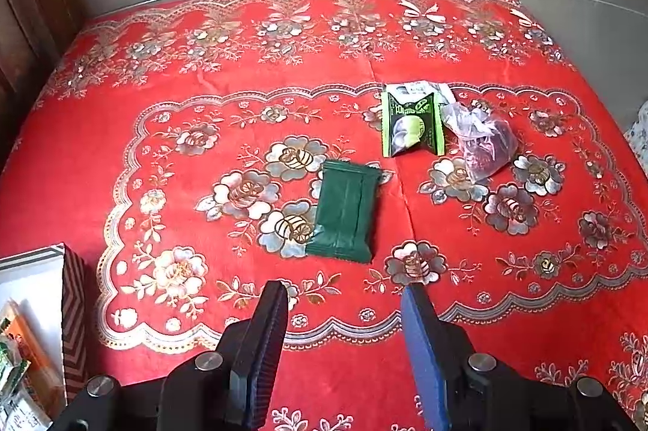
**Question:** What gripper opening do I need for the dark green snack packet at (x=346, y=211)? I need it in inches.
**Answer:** 1.9 inches

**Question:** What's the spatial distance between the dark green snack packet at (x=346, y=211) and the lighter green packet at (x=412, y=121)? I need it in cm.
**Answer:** 10.6 centimetres

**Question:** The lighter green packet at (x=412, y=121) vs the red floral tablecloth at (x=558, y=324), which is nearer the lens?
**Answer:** The red floral tablecloth

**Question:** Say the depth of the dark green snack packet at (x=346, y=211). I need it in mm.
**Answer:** 311 millimetres

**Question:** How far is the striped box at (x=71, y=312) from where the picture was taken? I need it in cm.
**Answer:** 23.5 centimetres

